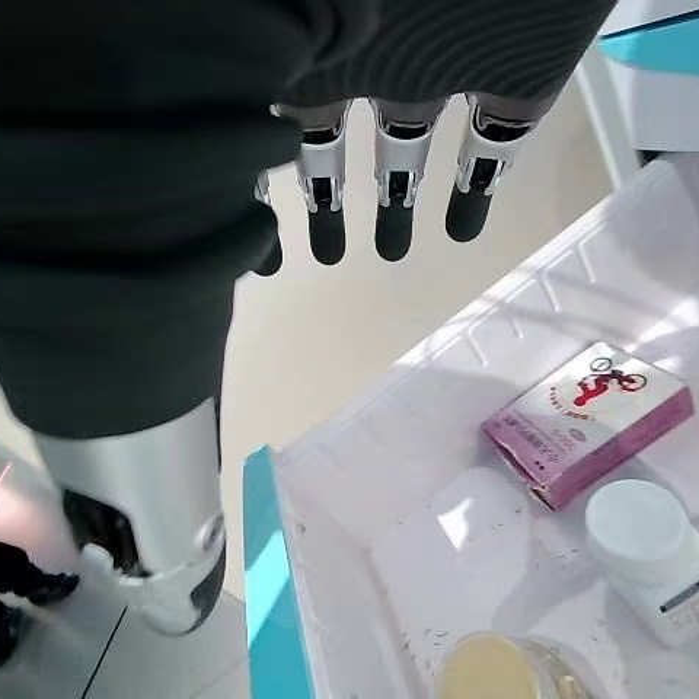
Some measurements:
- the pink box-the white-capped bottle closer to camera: The white-capped bottle
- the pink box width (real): 0.076 m
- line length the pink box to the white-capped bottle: 0.115 m
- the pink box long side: 0.108 m
